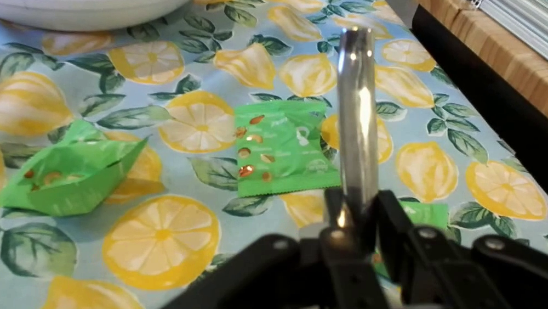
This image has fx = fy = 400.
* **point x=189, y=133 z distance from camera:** 36.7 centimeters
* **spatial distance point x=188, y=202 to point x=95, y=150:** 7.6 centimeters
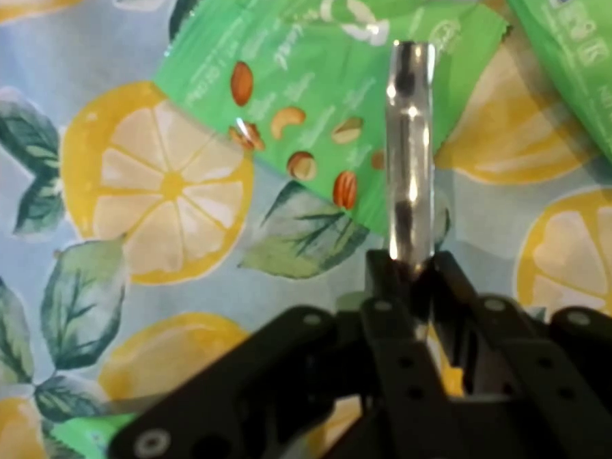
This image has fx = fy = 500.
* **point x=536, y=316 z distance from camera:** 18.7 centimeters
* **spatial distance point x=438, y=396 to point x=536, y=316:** 11.8 centimeters
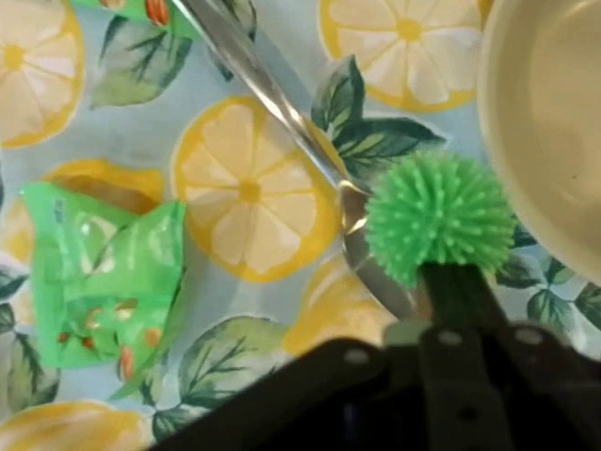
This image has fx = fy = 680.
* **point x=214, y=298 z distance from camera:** 29.9 centimeters
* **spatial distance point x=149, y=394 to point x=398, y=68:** 18.1 centimeters
